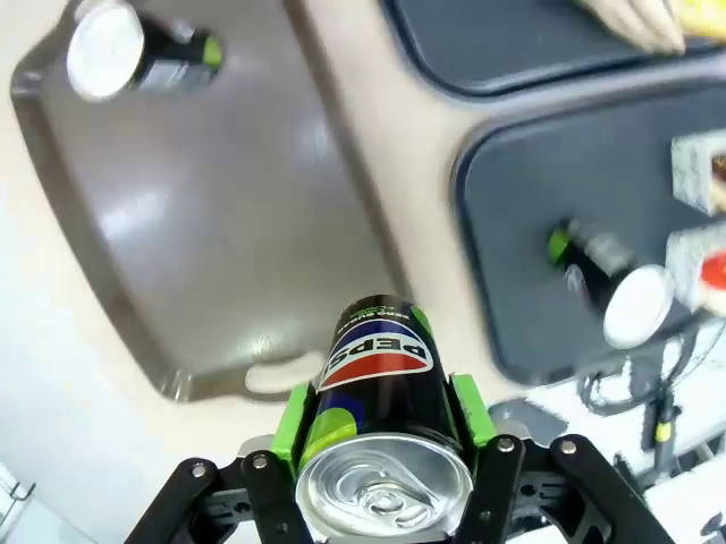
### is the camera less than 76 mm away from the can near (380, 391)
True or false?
false

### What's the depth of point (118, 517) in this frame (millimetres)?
about 611 mm

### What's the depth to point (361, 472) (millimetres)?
about 103 mm

